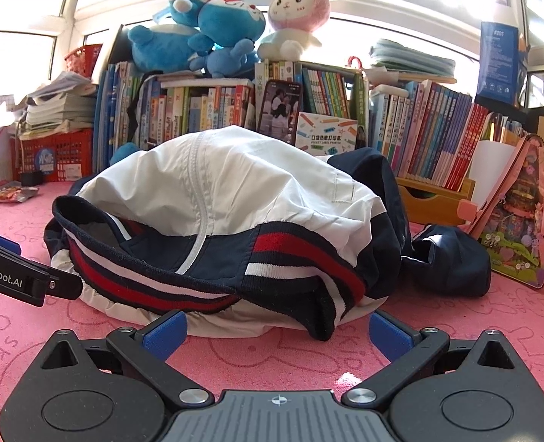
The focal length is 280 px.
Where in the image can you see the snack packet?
[12,194]

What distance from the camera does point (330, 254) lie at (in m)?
0.198

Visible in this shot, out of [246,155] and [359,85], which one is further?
[359,85]

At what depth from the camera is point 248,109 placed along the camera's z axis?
0.554 meters

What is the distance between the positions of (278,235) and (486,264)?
11.35 inches

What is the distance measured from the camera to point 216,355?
0.606ft

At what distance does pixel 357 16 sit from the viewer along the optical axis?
587 mm

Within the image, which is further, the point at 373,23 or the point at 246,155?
the point at 373,23

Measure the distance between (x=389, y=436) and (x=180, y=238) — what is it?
0.252 m

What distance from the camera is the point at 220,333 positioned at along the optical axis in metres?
0.202

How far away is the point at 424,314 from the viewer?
0.251 metres

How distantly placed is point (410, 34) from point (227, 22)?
1.575ft

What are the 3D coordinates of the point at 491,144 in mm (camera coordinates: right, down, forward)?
(447, -168, 445)

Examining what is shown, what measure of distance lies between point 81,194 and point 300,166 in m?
0.230

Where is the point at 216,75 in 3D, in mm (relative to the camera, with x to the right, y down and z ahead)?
(-118, -314, 551)

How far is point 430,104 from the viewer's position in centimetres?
50.3

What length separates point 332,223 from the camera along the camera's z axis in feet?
0.644

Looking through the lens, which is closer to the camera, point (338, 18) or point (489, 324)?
point (489, 324)
